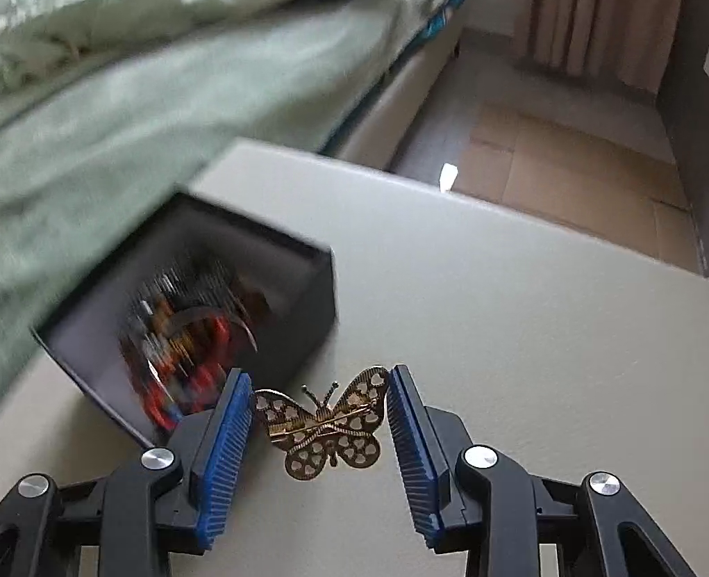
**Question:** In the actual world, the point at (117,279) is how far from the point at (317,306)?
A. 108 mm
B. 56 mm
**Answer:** A.

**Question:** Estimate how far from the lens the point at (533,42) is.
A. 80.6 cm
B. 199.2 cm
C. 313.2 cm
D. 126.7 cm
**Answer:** D.

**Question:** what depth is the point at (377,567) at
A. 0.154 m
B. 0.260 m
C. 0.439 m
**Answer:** A.

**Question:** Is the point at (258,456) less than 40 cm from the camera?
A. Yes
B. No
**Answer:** A.

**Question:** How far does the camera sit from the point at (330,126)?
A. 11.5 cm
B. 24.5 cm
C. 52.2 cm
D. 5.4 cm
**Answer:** C.

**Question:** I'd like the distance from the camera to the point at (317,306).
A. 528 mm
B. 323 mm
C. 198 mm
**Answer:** C.

